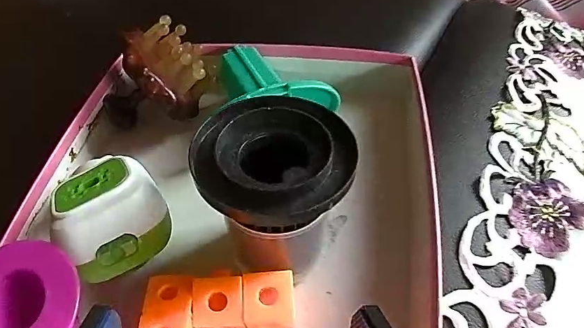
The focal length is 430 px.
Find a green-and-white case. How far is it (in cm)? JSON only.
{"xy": [111, 216], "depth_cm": 16.1}
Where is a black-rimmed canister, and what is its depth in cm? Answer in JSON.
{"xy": [274, 161], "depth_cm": 15.9}
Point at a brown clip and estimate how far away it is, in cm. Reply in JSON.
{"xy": [164, 70], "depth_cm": 22.5}
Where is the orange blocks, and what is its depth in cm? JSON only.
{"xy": [213, 315], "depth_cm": 16.1}
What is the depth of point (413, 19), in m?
0.33
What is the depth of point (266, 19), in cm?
34.2
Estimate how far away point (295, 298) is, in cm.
18.1
